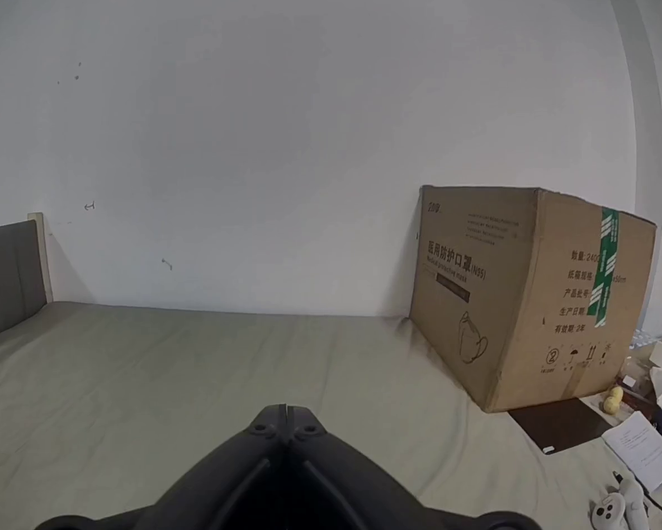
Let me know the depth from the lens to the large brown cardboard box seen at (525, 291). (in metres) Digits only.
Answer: 0.573
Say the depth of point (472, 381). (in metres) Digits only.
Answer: 0.715
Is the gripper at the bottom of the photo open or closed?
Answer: It appears closed.
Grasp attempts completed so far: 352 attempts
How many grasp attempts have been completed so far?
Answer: 352 attempts.
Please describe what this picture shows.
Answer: A dark gripper is positioned over a surface covered with a pale greenish cloth, with a large cardboard box and several smaller items on the right and a plain, slightly marked wall behind.
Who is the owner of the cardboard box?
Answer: The photo does not allow me to determine who owns the box.
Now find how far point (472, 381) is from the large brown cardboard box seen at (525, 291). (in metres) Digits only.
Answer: 0.275
